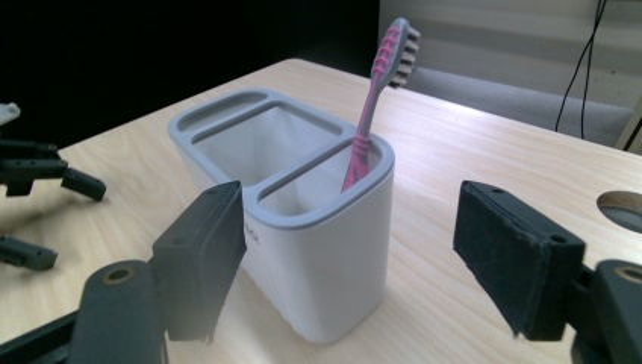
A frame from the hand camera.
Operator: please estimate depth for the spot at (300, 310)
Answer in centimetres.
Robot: 17.6
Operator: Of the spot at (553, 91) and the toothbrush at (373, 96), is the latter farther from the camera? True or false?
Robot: false
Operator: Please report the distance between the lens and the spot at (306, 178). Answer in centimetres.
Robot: 18.5
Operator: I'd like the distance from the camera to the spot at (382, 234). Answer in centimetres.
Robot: 17.2
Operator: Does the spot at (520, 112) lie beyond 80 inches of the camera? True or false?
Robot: false
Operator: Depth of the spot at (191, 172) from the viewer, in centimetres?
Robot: 20.4
